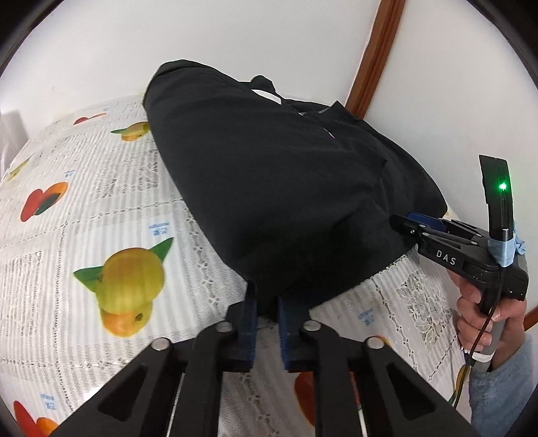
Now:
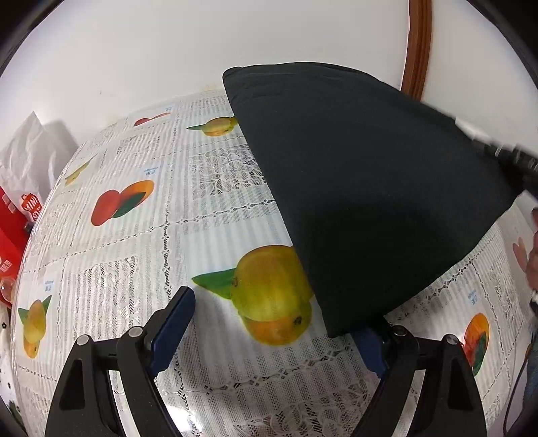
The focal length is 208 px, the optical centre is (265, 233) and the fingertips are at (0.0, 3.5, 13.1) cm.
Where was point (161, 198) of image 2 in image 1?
[68, 199]
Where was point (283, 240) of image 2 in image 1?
[146, 243]
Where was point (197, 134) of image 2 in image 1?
[116, 139]
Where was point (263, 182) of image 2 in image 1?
[146, 188]
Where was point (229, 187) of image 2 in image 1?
[118, 191]
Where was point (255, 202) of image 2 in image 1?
[133, 206]
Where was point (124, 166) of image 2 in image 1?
[52, 166]
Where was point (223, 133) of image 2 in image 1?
[136, 138]
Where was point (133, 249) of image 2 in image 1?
[41, 244]
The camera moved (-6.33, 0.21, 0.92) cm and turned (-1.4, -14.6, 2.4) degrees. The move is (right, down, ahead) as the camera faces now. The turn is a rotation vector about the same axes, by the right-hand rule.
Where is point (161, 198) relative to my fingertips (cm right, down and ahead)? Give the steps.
Match in image 1: (68, 199)
Lens distortion: too large to triangulate
Depth by eye ~ 17.1 cm
Right of the camera ~ -9.5 cm
Down from the camera ~ -3.2 cm
From the fingertips = (right, down, depth) - fingertips = (-9.5, -3.2, 17.1) - (0.0, 3.5, 13.1) = (-9.5, -6.7, 4.0) cm
Between the fingers? no
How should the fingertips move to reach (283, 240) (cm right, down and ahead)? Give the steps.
Match in image 1: (146, 243)
Lens distortion: too large to triangulate
Depth by eye ~ 14.1 cm
Right of the camera = (x - centre x) * depth / focal length = (283 - 265) * 14.1 / 208 = 1.2 cm
Down from the camera = (y - centre y) * depth / focal length = (240 - 233) * 14.1 / 208 = 0.5 cm
From the fingertips = (right, down, depth) - fingertips = (1.2, 0.5, 14.1) - (0.0, 3.5, 13.1) = (1.2, -3.0, 1.0) cm
Between the fingers? no
